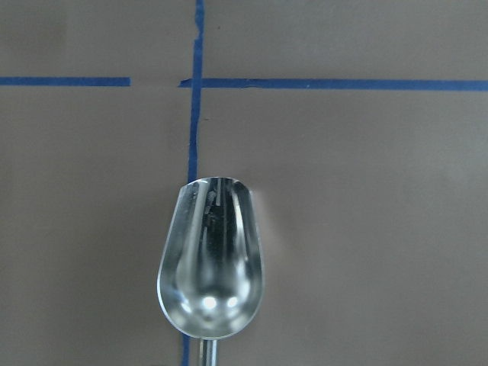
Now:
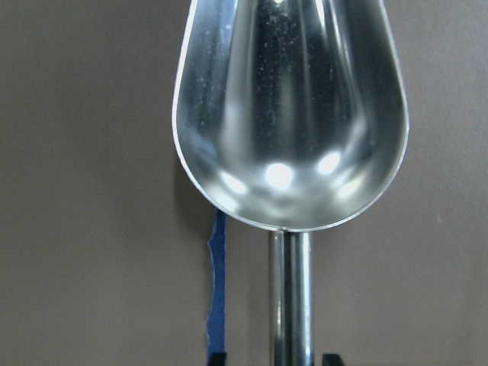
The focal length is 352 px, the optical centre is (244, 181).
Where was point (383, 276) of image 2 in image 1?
[272, 356]
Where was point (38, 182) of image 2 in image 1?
[98, 290]
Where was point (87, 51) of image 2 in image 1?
[126, 227]
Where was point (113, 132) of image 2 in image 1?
[136, 268]
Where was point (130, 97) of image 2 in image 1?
[145, 251]
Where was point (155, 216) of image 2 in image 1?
[153, 312]
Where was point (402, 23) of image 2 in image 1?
[284, 220]
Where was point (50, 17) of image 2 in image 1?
[110, 210]
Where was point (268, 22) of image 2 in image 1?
[210, 223]
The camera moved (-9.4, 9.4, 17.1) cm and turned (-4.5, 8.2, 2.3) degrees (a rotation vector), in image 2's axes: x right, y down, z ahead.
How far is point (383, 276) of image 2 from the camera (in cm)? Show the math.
Same point in image 1: (272, 356)
Lens distortion: small
Without the rotation = (272, 356) rotated by (4.5, -8.2, -2.3) degrees = (228, 322)
Parallax in x = 228 − 383 = -155 px
Pixels from centre = 228 − 244 = -16 px
Depth = (focal length × move right − pixels from centre × move ahead) / parallax = (352 × (-9.4) − (-16) × 17.1) / (-155) = (-3308.8 − (-273.6)) / (-155) = -3035.2 / (-155) = 19.6 cm
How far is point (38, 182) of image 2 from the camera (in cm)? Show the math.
Same point in image 1: (98, 290)
Lens distortion: small
Without the rotation = (98, 290) rotated by (4.5, -8.2, -2.3) degrees = (43, 274)
Parallax in y = 274 − 182 = 92 px
Pixels from centre = 274 − 181 = 93 px
Depth = (focal length × move down − pixels from centre × move ahead) / parallax = (352 × 9.4 − 93 × 17.1) / 92 = (3308.8 − 1590.3) / 92 = 1718.5 / 92 = 18.7 cm
